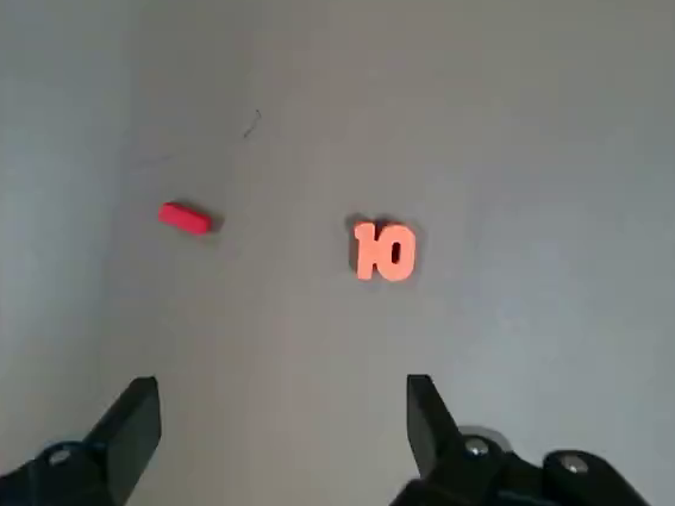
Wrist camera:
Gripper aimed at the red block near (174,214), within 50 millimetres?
No
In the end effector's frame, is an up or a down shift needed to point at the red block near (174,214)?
Up
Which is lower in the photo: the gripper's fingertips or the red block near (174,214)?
The gripper's fingertips
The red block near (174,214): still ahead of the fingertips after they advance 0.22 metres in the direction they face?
No
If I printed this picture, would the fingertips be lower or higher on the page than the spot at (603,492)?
Higher
